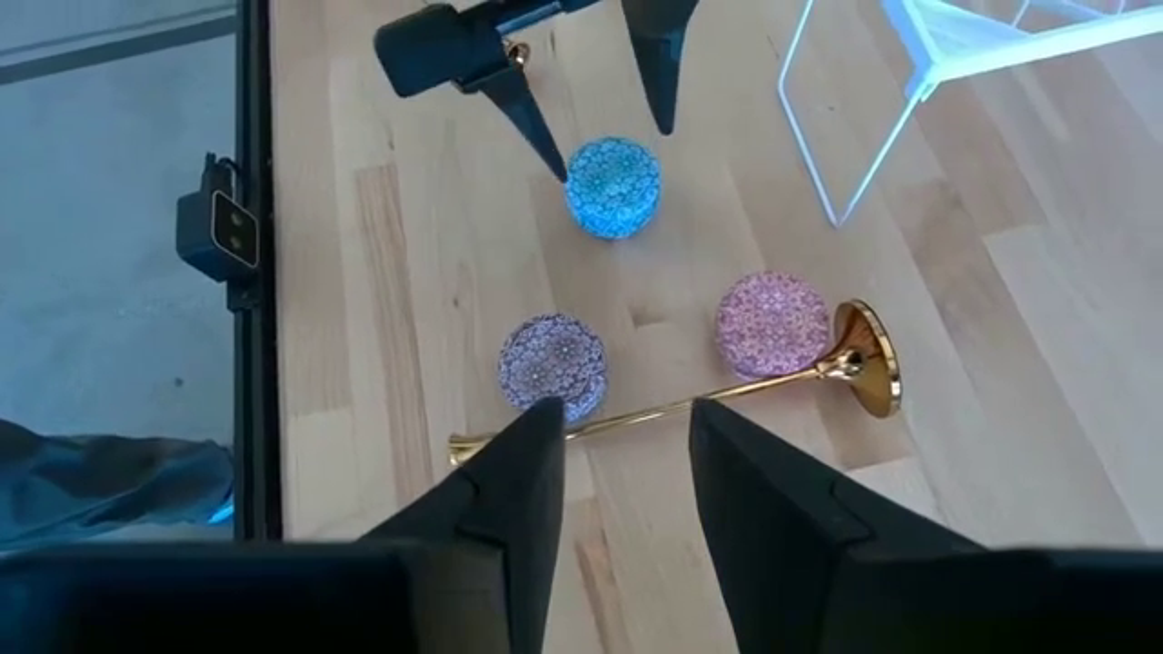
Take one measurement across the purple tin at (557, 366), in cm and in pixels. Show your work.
Real size ≈ 6.2 cm
Opposite edges: (503, 350), (606, 381)
Size in pixels = √((606 − 503)² + (381 − 350)²) = 108 px
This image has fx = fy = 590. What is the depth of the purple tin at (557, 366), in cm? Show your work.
Depth = focal length × real size / size in pixels = 590 × 6.2 / 108 = 33.9 cm
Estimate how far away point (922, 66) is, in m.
0.26
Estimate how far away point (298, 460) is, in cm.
36.8
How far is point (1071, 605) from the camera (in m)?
0.04
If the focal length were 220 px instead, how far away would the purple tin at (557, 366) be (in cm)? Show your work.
Depth = focal length × real size / size in pixels = 220 × 6.2 / 108 = 12.6 cm
